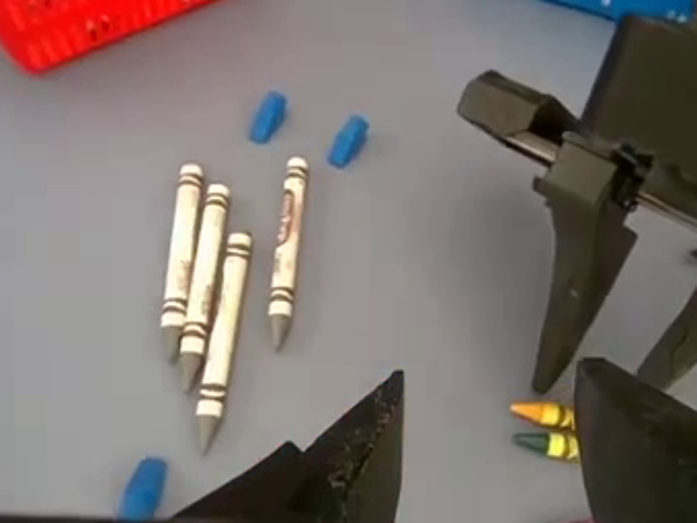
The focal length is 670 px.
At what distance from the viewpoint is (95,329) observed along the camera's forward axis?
0.864 feet

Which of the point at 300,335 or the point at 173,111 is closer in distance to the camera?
the point at 300,335

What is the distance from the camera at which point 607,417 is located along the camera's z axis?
8.5cm

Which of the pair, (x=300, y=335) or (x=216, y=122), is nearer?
(x=300, y=335)

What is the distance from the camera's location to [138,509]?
0.222 m

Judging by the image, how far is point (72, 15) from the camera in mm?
311

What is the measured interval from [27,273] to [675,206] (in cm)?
24.2

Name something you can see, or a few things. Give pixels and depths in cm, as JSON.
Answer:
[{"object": "silver crayons", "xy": [228, 282], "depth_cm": 26.7}]

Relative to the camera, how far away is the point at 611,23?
365 millimetres

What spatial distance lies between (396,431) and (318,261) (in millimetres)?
196

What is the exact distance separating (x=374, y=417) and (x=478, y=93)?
0.185 m

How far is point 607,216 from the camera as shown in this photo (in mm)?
221

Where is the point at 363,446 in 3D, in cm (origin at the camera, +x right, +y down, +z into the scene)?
(0.2, 2.0, 7.3)

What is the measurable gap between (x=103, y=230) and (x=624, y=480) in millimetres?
249

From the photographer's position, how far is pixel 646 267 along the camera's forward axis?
284mm

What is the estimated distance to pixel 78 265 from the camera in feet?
0.908

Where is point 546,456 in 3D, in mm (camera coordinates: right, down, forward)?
(74, 73, 241)

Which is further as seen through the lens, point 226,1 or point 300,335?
point 226,1
